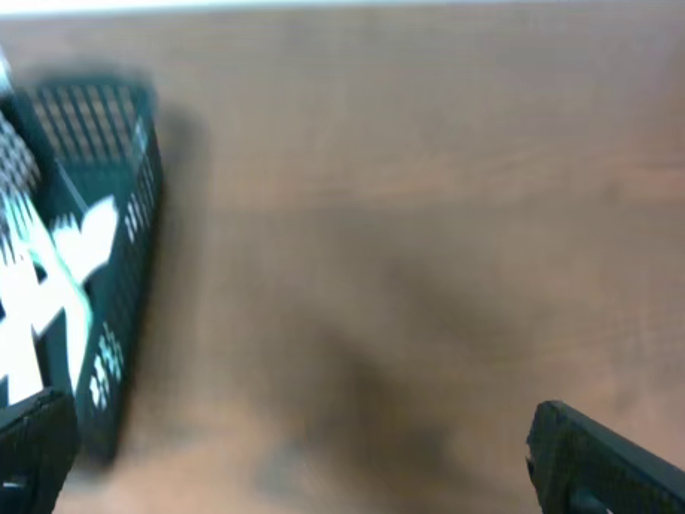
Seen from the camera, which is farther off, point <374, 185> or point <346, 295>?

Point <374, 185>

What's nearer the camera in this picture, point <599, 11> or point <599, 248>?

Point <599, 248>

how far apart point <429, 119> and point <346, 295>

21.1 cm

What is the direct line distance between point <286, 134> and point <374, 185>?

10.0 cm

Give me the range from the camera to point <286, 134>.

44.8 cm

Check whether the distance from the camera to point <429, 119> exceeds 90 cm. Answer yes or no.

No

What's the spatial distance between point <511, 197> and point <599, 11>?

33.6 cm

